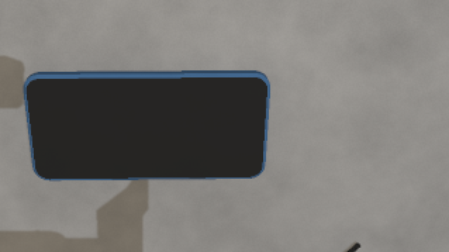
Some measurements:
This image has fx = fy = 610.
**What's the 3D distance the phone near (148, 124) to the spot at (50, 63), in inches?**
2.6

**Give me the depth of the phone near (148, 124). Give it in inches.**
14.1

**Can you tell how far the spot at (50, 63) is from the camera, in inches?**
13.6

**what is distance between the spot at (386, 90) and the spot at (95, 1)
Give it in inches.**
7.0

